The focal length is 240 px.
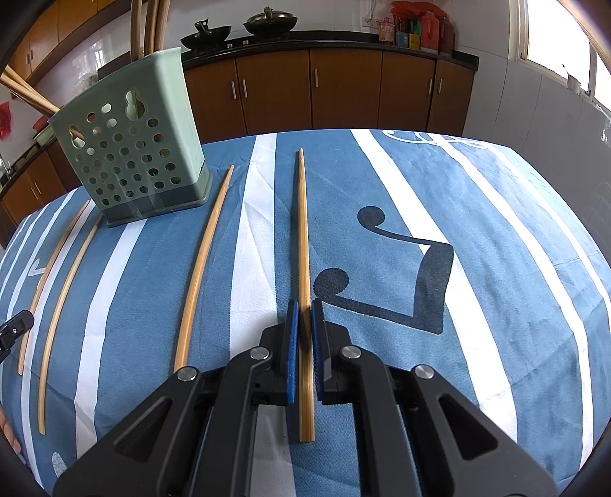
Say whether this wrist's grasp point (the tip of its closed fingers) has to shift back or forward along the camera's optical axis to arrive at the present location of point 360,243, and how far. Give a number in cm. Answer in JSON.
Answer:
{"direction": "forward", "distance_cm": 3.9}

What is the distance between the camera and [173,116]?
0.458 feet

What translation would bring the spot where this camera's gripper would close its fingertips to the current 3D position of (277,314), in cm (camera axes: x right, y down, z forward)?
(-1.7, 0.2, 0.5)

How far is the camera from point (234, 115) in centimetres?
114.0

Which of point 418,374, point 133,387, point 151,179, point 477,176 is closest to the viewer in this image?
point 418,374

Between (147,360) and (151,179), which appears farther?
(151,179)

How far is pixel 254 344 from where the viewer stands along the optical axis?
122 mm

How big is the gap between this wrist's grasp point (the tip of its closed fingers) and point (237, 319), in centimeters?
4.2

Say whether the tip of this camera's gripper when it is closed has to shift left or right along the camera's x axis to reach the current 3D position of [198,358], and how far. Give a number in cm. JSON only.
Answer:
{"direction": "left", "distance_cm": 6.3}

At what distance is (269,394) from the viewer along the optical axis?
2.38 inches

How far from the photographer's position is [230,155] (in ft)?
0.88

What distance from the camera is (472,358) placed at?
0.10 m

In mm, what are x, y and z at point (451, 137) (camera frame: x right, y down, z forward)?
(253, -191, 317)

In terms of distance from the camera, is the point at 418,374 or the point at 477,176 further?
the point at 477,176

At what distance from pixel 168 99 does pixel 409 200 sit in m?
0.22

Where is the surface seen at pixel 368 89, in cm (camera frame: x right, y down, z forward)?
(37.1, -93.4, 112.3)

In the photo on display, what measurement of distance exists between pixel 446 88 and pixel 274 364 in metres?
1.80

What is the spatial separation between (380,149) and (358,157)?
42 mm

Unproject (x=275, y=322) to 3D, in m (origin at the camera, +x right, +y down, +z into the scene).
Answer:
(-0.017, 0.043, 0.131)

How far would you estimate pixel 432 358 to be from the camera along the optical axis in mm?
109

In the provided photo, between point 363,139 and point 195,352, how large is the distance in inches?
12.01

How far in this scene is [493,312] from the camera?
4.76 inches

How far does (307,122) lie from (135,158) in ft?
4.27

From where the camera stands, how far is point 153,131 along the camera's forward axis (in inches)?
5.57

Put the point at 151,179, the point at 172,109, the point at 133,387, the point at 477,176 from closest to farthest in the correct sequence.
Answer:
1. the point at 133,387
2. the point at 172,109
3. the point at 151,179
4. the point at 477,176

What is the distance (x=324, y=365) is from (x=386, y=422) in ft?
0.10

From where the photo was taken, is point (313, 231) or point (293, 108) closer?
point (313, 231)
